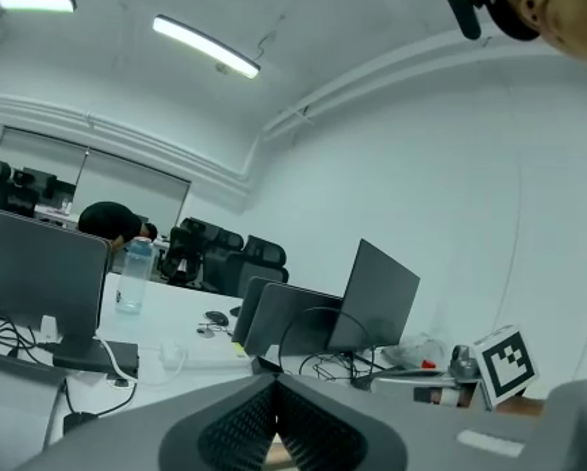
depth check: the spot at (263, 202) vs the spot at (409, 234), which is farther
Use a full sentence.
Comparing how far the spot at (263, 202) and the spot at (409, 234) are from the camera, the farther is the spot at (263, 202).
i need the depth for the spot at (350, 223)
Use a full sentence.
The spot at (350, 223) has a depth from the camera of 5.8 feet.
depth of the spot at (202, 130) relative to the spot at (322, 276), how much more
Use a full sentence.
Subtracting the depth of the spot at (322, 276) from that of the spot at (202, 130) gives 3.6 feet.
